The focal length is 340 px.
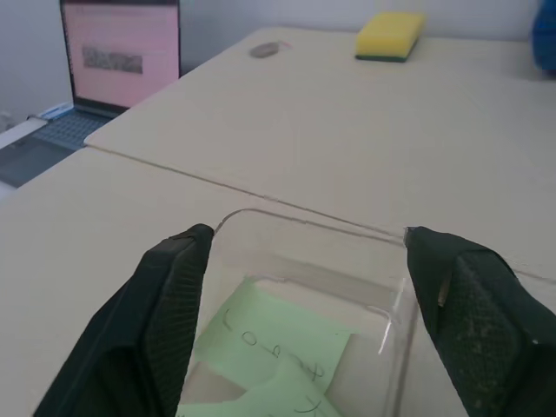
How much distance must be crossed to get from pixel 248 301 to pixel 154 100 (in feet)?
1.14

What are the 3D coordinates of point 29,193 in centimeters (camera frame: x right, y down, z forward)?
(-23.2, -1.7, 31.8)

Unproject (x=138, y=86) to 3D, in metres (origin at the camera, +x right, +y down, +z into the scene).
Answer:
(-0.289, -0.259, 0.709)

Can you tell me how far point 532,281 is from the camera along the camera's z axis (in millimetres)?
200

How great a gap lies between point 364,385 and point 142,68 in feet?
2.34

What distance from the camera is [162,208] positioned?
0.916ft

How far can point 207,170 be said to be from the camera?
1.026 ft

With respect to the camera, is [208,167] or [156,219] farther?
[208,167]

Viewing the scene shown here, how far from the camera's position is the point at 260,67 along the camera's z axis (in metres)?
0.49

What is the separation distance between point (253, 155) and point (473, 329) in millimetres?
275

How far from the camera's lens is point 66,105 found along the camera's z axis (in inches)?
31.12

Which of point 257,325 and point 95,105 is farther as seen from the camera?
point 95,105

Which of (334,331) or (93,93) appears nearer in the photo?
(334,331)

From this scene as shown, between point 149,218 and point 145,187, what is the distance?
0.05 m

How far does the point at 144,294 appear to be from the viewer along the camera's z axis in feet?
0.21

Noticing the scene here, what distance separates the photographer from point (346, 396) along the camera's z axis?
0.543ft

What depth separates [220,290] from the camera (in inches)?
8.33

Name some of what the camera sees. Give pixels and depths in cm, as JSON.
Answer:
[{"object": "green note", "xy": [279, 347], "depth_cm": 18.4}]
